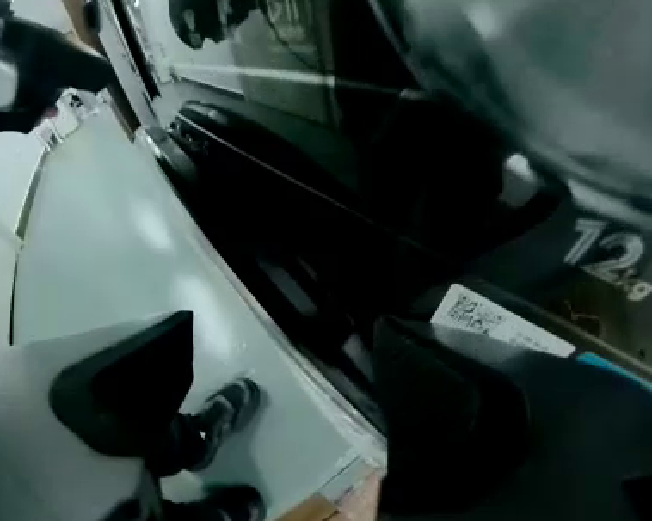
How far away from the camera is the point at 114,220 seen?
1157mm

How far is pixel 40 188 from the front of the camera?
57.90 inches

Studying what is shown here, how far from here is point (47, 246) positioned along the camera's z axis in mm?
1084

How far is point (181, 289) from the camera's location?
911 mm

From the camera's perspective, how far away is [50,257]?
3.421 feet

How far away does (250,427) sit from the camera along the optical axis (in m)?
0.621

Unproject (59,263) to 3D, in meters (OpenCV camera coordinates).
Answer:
(-1.430, 0.114, 1.014)

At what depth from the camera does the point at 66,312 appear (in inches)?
33.81

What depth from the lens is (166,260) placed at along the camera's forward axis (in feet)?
3.259

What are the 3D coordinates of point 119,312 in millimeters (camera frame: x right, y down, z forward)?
(-805, 252, 872)

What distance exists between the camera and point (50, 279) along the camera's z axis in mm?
956
